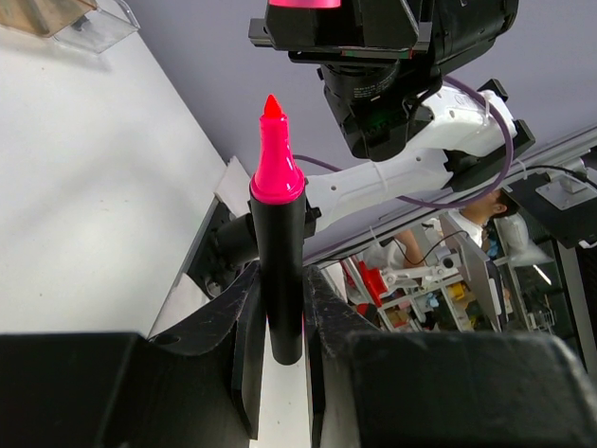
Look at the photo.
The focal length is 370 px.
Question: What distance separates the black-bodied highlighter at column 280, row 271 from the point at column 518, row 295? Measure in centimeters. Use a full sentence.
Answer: From the black-bodied highlighter at column 280, row 271 to the point at column 518, row 295 it is 488.3 centimeters.

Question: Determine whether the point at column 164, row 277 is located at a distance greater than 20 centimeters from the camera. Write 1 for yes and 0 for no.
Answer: 1

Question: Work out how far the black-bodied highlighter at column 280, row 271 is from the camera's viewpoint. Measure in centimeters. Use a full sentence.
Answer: The depth of the black-bodied highlighter at column 280, row 271 is 12.0 centimeters.

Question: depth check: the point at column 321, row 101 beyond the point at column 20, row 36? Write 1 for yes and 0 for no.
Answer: 1

